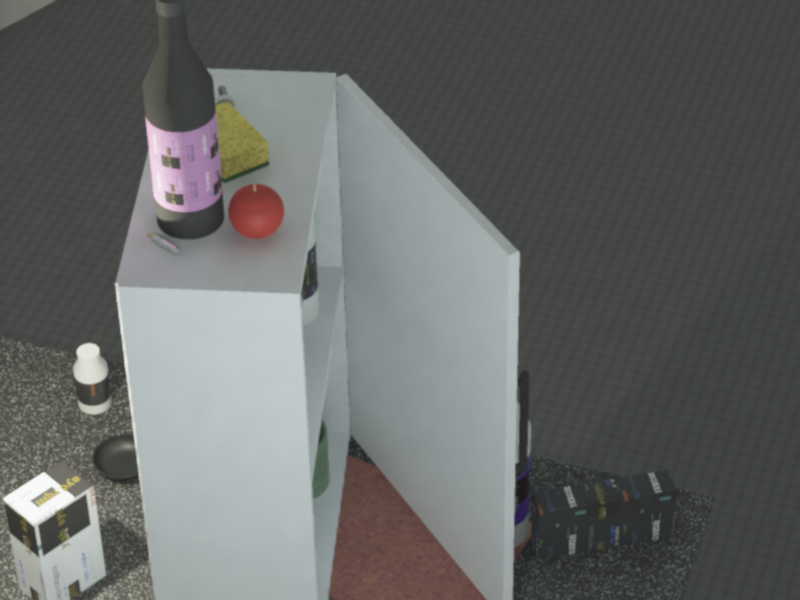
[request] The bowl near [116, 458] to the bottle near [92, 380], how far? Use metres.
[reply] 0.11 metres.
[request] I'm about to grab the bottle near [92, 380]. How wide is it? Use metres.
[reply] 0.05 metres.
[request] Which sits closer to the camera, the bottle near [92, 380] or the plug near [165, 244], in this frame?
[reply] The plug.
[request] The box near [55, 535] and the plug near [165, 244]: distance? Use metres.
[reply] 0.52 metres.
